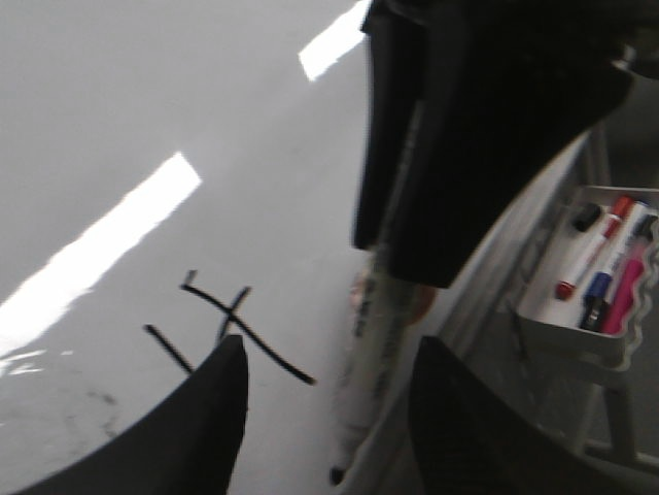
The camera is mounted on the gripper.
1. How far back from the spot at pixel x=71, y=368 is the spot at pixel x=591, y=342 along the optical axis?
20.3 cm
2. Camera-to-spot at pixel x=410, y=175 range?
13.1 cm
3. Which has the larger depth value, the spot at pixel x=414, y=172 or the spot at pixel x=238, y=268?
the spot at pixel x=238, y=268
4. What's the 3D distance the spot at pixel x=238, y=268 to the spot at pixel x=71, y=368?
8.5 cm
5. distance camera the spot at pixel x=246, y=234
27.0 cm
6. How much distance separates the camera from the spot at pixel x=33, y=141?
26.4 cm
7. Roughly how far is the spot at pixel x=33, y=141 from the spot at pixel x=414, y=172 in the actual scene?
22.3 cm
8. Estimate the real-world distance between the spot at pixel x=410, y=175 and the spot at pixel x=591, y=342.
36.4 cm
